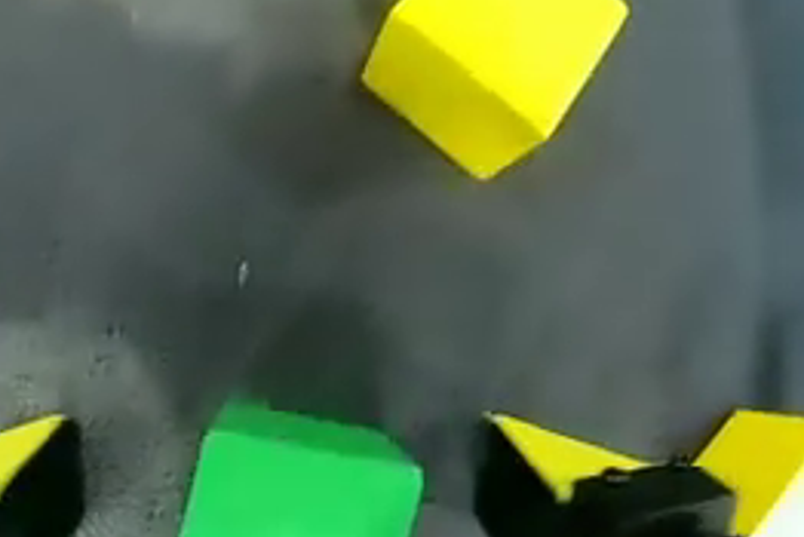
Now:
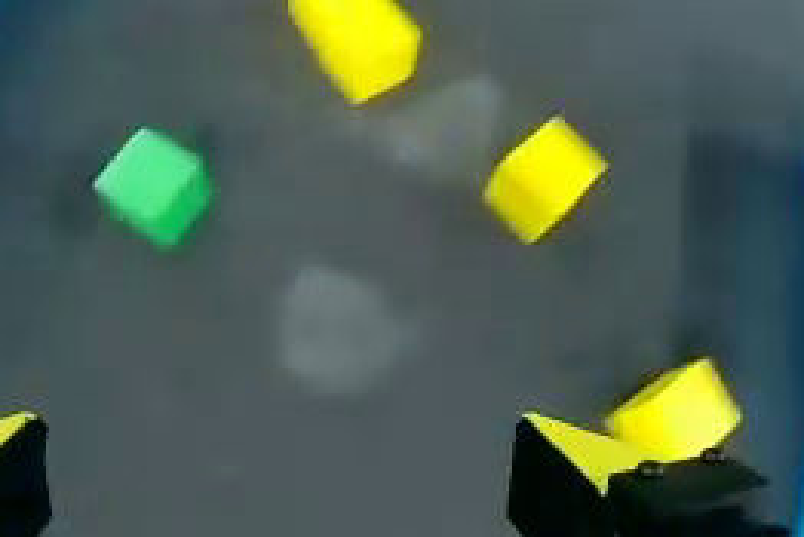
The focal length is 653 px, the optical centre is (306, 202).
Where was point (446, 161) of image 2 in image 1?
[266, 21]
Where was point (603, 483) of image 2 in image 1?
on the gripper
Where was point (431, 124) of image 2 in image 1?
out of view
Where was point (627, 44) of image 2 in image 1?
out of view
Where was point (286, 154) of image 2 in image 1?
out of view
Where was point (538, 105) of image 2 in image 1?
out of view
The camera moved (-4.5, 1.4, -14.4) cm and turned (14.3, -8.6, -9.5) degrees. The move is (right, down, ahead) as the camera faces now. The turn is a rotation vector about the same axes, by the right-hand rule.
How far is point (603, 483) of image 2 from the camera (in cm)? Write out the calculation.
Match in image 1: it moves with the camera, so can't triangulate
Depth by eye ≈ 7.8 cm
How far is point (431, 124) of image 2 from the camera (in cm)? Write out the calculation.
Match in image 1: out of view, so can't triangulate
Depth by eye ≈ 27.6 cm
